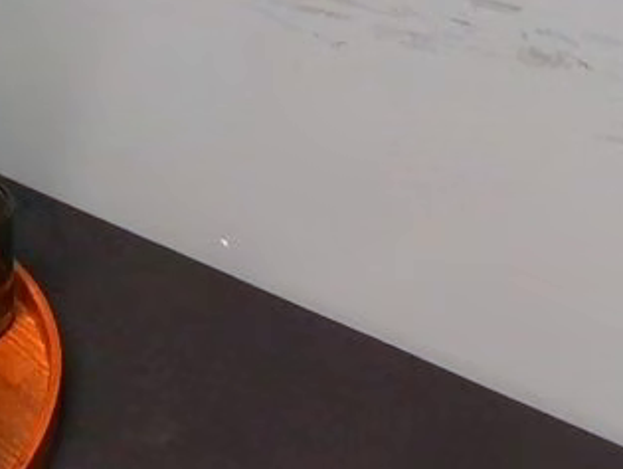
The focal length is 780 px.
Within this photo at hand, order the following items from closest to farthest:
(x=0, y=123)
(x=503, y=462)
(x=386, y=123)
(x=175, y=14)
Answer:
(x=503, y=462) < (x=386, y=123) < (x=175, y=14) < (x=0, y=123)

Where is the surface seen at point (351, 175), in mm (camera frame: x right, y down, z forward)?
(21, -30, 413)

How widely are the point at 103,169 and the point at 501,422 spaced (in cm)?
27.9

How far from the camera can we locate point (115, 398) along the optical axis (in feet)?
1.12

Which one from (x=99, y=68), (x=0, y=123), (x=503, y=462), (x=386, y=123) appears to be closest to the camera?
(x=503, y=462)

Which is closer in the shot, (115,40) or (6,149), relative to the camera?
(115,40)

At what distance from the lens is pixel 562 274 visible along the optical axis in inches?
14.72

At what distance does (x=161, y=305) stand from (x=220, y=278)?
48mm

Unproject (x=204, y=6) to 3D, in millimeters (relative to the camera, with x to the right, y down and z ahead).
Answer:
(-54, -116, 424)

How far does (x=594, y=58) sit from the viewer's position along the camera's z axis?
340 millimetres

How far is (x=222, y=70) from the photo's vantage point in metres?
0.43

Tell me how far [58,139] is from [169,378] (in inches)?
8.03

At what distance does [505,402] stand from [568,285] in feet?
0.23

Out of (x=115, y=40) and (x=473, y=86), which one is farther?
(x=115, y=40)

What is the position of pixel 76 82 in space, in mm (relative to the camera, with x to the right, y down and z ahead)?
(-135, -87, 480)

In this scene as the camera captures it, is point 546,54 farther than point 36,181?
No

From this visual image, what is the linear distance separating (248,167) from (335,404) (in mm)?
146

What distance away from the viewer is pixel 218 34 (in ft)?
1.39

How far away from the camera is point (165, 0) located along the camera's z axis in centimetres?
43.5

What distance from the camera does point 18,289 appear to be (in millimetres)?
385

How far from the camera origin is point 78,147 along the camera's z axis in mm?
493

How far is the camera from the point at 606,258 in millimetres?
362

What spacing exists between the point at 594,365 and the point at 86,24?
33.4cm
